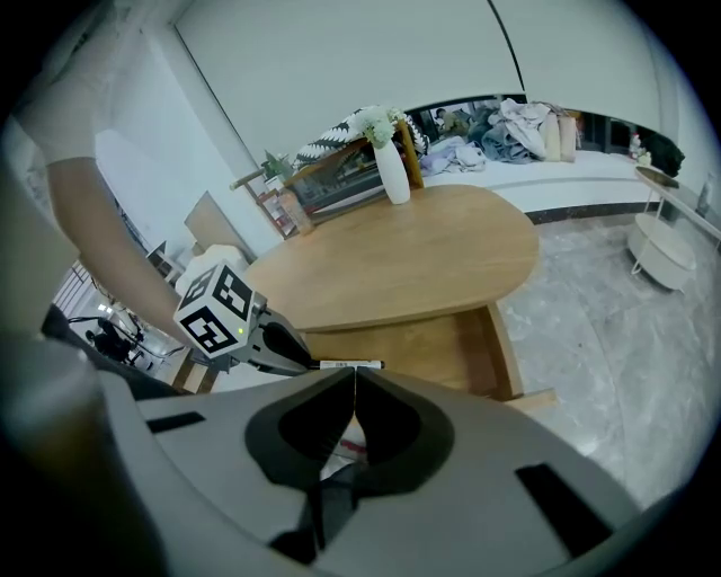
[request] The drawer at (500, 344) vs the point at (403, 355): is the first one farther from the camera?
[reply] no
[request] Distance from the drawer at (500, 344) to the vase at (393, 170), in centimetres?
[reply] about 48.8cm
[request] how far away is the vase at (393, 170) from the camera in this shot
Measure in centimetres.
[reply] about 43.4cm
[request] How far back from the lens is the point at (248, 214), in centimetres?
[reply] about 105.9cm
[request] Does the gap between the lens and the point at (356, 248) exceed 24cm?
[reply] yes
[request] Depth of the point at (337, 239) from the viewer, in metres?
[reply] about 0.508m
